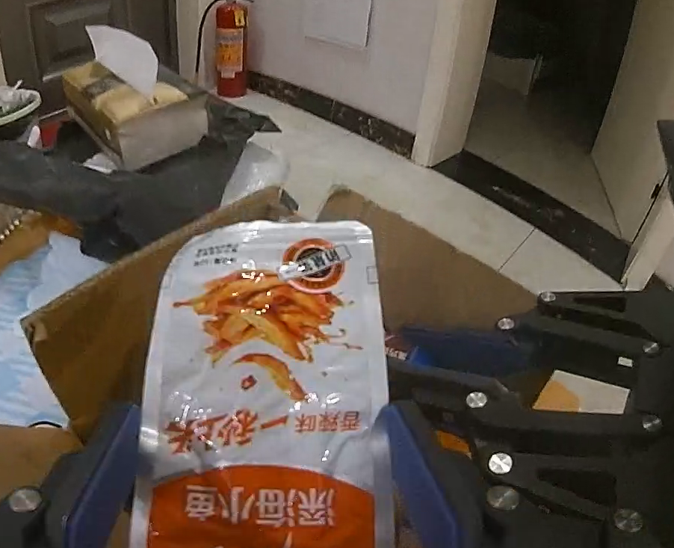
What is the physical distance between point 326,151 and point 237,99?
24.39 inches

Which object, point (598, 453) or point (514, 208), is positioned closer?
point (598, 453)

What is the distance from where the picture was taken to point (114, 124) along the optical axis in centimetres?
34.8

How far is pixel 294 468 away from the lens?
0.11 m

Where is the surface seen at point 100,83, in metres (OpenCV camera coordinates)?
(-0.226, -0.193, 0.381)

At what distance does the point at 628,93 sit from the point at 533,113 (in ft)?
2.49

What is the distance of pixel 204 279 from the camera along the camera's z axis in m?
0.14

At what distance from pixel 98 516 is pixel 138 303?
0.361ft

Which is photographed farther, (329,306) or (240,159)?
(240,159)

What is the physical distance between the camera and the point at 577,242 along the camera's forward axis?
4.692 ft

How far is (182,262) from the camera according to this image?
0.14 m

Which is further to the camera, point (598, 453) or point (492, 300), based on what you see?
point (492, 300)

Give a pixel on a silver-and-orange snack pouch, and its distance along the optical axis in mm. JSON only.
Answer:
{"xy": [261, 418], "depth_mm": 113}

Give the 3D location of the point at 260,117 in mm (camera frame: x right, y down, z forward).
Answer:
(-78, -168, 465)

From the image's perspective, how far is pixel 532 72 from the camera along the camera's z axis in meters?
2.56

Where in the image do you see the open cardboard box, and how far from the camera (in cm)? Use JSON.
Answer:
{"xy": [85, 351], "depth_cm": 15.7}

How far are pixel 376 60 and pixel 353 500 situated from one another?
1684 mm

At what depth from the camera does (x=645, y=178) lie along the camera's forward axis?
4.586 feet

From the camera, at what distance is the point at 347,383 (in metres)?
0.12
